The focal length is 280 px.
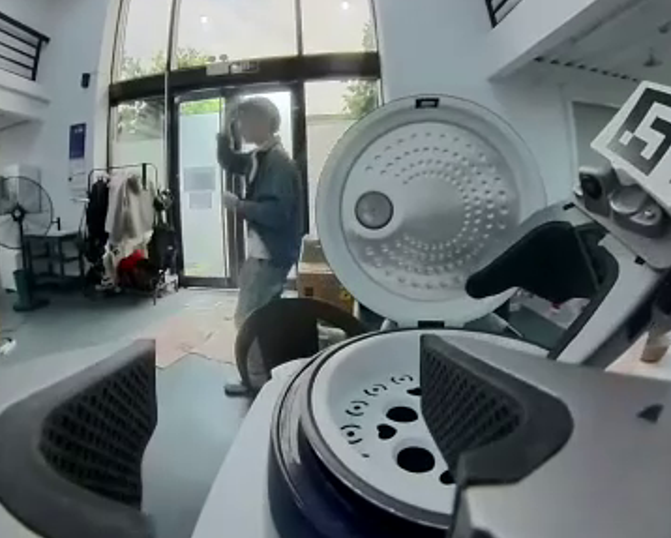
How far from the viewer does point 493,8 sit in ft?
8.116

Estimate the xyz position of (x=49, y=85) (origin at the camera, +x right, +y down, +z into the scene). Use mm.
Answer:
(-4579, -2720, 2561)

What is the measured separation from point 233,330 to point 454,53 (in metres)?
4.026

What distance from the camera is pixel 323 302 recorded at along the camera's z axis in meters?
1.310

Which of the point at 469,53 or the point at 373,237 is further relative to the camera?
the point at 469,53

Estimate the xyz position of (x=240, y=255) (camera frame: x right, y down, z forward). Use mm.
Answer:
(-1221, -146, 3568)

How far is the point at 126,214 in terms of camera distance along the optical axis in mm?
2815

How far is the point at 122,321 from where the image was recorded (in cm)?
254.3

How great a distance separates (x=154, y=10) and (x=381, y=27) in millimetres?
3572

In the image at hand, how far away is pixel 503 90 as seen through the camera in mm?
2877

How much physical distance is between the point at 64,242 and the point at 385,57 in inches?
199.90

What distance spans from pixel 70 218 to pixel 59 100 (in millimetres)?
1944

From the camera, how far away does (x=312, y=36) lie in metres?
2.930

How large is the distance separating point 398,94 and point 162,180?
10.806 feet

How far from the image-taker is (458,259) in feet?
1.117

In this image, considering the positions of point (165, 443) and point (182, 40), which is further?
point (182, 40)

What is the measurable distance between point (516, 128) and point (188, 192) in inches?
170.57

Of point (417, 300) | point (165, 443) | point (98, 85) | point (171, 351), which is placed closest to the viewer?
point (417, 300)

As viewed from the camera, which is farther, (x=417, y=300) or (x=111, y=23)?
(x=111, y=23)

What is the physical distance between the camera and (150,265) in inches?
120.28

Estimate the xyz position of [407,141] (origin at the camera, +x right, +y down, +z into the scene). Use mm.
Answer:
(91, -151, 320)

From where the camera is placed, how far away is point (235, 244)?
3.530 meters

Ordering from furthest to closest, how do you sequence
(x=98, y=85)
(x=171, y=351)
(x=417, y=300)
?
(x=98, y=85)
(x=171, y=351)
(x=417, y=300)
